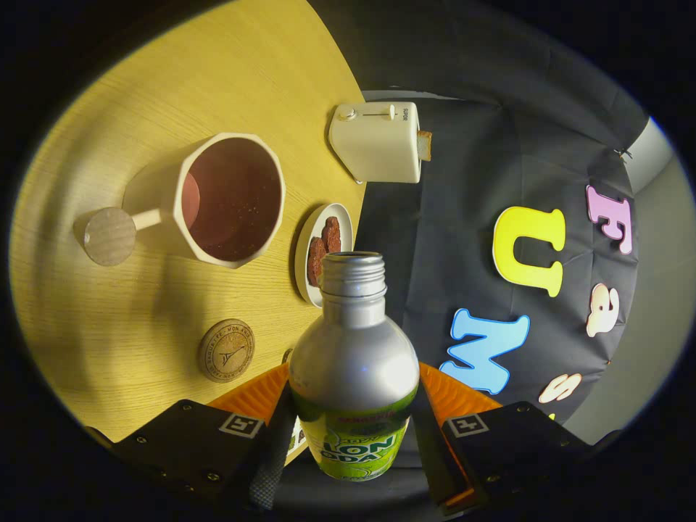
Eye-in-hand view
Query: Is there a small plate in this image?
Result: Yes
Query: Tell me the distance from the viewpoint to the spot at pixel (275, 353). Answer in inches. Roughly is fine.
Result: 13 inches
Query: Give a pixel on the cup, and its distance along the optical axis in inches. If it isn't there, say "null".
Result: (228, 199), 6 inches
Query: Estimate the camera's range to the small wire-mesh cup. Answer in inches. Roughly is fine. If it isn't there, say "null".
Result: null
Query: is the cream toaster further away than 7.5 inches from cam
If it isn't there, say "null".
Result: Yes
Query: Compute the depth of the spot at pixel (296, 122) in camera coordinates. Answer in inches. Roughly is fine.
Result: 12 inches
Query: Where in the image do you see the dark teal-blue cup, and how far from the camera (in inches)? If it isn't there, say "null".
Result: null
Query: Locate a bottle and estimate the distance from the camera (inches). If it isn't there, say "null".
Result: (353, 370), 3 inches
